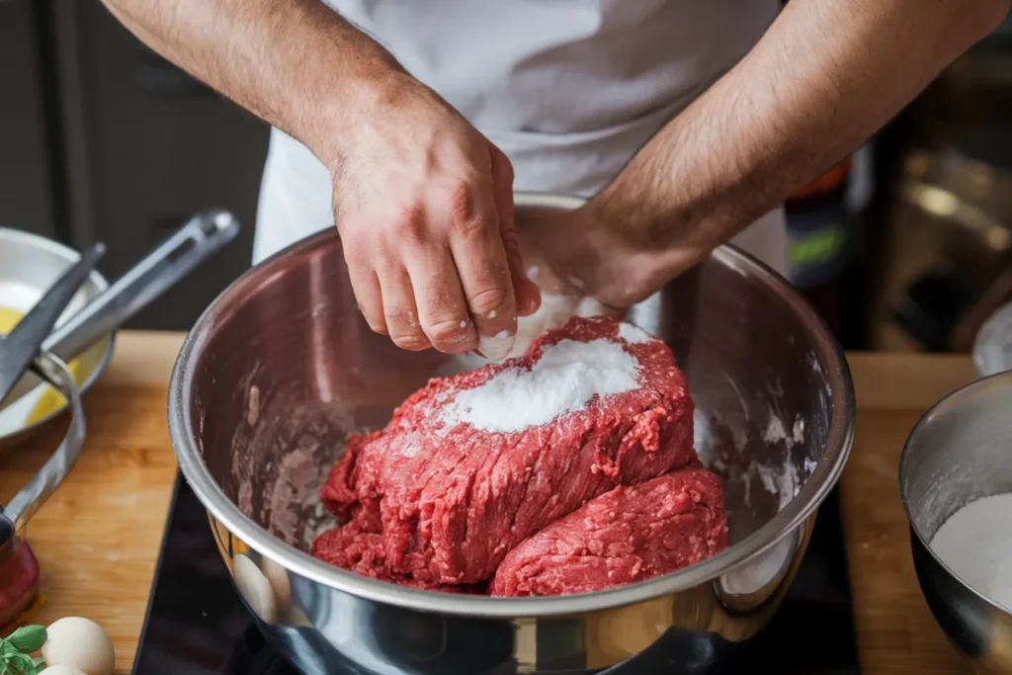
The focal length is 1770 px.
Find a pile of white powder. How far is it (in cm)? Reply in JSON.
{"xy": [548, 384], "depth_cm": 83.0}
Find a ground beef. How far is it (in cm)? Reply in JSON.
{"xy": [496, 475], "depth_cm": 80.0}
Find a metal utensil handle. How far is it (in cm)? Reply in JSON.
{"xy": [143, 283], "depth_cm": 94.4}
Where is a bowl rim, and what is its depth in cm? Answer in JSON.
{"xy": [517, 607], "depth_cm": 68.7}
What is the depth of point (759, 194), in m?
0.860
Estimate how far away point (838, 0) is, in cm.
81.0
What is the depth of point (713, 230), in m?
0.872
